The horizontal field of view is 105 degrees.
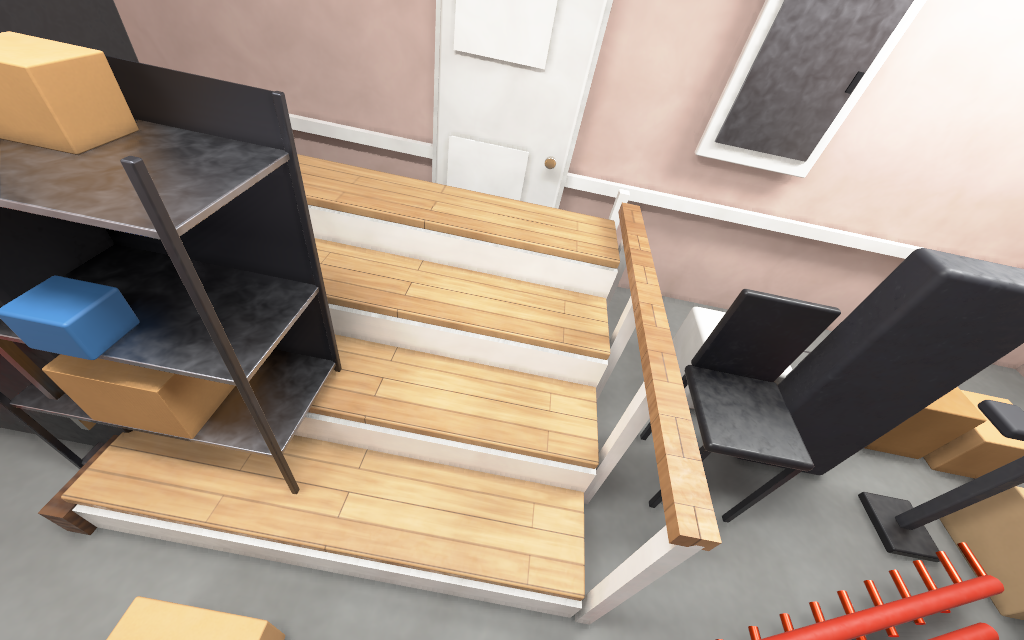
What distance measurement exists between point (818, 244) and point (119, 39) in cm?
382.2

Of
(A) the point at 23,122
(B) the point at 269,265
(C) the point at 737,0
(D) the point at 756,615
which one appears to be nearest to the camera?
(A) the point at 23,122

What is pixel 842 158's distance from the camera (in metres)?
2.460

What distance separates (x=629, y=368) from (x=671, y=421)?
153.5cm

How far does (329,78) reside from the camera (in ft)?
8.256

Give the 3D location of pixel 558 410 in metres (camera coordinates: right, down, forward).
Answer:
(0.209, 0.407, 1.790)

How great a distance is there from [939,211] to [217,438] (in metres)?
4.162

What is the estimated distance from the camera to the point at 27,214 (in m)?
1.150

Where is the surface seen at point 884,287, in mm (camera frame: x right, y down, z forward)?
(1467, -128, 1568)

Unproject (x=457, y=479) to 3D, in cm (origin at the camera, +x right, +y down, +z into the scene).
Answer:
(-23.5, 68.7, 171.5)

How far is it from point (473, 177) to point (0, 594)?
2.721 metres

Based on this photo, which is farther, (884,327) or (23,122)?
(884,327)

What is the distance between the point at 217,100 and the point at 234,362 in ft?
2.233

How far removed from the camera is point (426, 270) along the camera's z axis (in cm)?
200.8

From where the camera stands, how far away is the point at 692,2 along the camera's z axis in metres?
2.059

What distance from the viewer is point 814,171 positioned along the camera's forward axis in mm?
2530

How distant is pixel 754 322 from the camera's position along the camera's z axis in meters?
1.645

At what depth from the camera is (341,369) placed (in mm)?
1762

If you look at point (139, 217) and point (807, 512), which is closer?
point (139, 217)

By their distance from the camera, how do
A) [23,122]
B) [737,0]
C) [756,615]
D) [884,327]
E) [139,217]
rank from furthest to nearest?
[737,0]
[756,615]
[884,327]
[23,122]
[139,217]

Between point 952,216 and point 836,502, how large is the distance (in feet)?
6.747

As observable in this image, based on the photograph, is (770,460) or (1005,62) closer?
(770,460)

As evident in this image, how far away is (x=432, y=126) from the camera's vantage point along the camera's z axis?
8.644 ft
